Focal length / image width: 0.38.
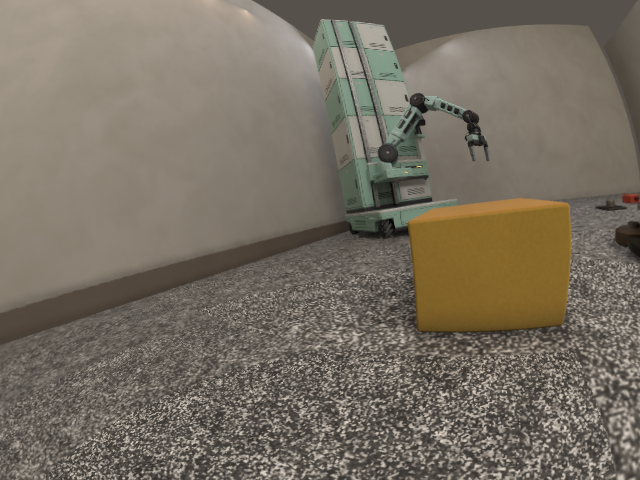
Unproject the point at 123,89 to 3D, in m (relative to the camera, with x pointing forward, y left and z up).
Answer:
(0.714, 0.918, 0.703)

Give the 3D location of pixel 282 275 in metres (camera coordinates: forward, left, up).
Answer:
(0.854, 0.134, -0.126)

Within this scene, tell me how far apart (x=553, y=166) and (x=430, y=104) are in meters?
2.020

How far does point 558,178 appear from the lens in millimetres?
1681

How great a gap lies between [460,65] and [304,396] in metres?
3.308

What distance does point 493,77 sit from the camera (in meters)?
1.835

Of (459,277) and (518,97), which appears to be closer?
(459,277)

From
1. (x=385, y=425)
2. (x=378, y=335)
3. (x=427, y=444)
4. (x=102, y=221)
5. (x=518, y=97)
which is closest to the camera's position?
(x=427, y=444)

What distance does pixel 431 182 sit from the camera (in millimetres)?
2553

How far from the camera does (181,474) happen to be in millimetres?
106

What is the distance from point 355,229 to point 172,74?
5.002 ft

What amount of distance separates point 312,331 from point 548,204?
0.390 meters

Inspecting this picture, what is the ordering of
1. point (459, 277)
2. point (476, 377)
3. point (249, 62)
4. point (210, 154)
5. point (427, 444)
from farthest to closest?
point (249, 62)
point (210, 154)
point (459, 277)
point (476, 377)
point (427, 444)

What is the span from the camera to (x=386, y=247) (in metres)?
1.043

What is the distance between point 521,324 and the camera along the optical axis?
8.85 inches

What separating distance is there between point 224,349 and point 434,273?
32.8 cm

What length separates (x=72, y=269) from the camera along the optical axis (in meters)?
0.569

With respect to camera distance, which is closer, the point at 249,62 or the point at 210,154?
the point at 210,154

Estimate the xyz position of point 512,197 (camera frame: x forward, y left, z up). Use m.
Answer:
(2.054, -2.108, 0.465)

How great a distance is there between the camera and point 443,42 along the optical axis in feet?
6.622

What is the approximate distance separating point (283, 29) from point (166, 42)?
4.620 ft

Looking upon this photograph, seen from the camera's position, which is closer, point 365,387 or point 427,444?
point 427,444

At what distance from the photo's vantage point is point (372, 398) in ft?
0.639
